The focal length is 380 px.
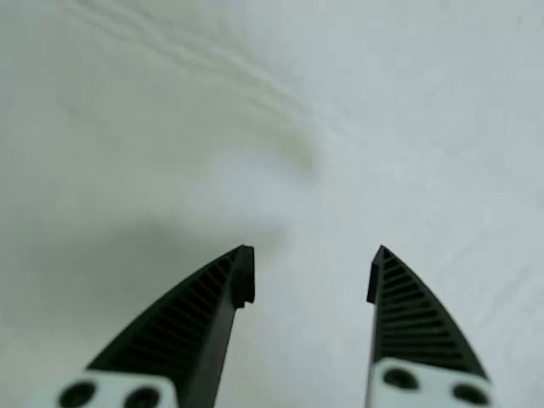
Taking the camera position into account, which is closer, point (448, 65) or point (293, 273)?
point (448, 65)

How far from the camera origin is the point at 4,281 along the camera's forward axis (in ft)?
0.584

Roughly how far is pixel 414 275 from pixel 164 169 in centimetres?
10.3

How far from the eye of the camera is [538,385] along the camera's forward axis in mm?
169

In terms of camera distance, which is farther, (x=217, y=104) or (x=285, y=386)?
(x=285, y=386)

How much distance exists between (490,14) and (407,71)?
0.108 ft

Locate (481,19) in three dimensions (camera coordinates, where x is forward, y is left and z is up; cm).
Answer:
(13.4, -7.3, 6.5)

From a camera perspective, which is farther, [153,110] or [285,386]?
[285,386]

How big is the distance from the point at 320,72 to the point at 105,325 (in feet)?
0.482

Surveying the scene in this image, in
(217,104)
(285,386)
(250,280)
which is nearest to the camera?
(250,280)

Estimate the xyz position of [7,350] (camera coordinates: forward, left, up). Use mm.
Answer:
(188, 130, -72)

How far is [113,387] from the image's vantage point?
7.3cm

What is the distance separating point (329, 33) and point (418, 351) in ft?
0.361

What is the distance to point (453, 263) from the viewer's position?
0.158m

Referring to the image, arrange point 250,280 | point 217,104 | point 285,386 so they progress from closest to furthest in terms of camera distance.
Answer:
point 250,280
point 217,104
point 285,386

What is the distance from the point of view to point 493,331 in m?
0.164

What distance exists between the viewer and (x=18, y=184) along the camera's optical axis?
0.541ft

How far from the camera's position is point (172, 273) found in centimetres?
17.0

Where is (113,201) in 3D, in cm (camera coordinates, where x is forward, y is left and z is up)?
(16.3, 6.7, 0.1)

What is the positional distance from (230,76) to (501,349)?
0.529 ft

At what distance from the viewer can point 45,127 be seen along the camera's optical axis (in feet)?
0.516

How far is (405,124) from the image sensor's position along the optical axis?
14.6cm

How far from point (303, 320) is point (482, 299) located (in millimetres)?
76
